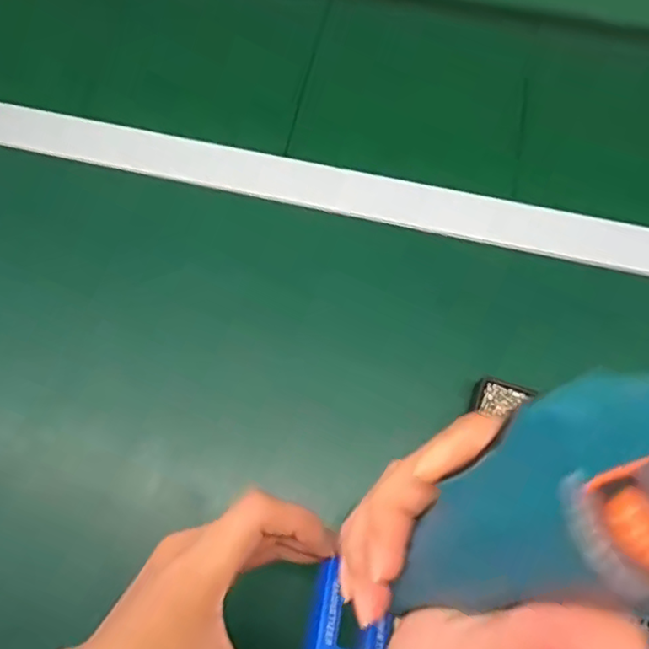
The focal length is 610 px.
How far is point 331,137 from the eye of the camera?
1.715 ft

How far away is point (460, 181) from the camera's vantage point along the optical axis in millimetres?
531

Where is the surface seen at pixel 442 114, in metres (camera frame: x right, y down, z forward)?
(0.097, -0.176, 0.520)

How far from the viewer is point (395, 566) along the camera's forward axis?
0.620 feet

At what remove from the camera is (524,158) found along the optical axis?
1.695 feet

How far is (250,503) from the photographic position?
0.871ft

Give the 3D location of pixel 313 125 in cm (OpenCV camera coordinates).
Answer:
(-1.2, -16.8, 51.8)

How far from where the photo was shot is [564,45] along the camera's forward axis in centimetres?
49.3

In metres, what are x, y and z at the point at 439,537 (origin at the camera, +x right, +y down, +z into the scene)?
(0.034, 0.064, 0.184)

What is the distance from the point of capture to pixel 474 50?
1.645 feet

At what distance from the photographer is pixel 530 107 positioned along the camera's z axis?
50.9 centimetres

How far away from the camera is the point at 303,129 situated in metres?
0.52
